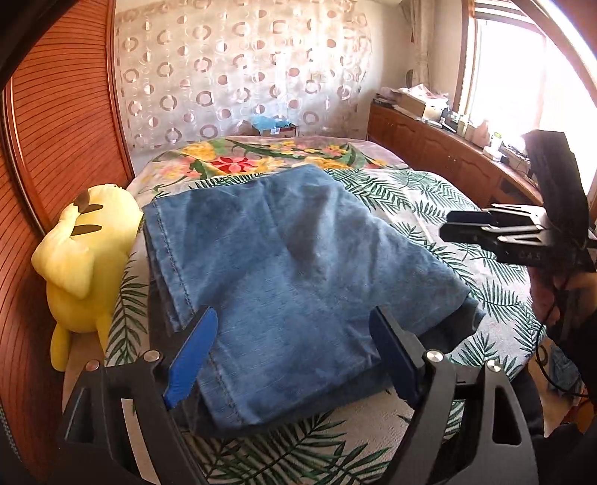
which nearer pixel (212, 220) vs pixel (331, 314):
pixel (331, 314)
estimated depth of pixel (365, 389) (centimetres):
14
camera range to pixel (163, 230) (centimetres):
18
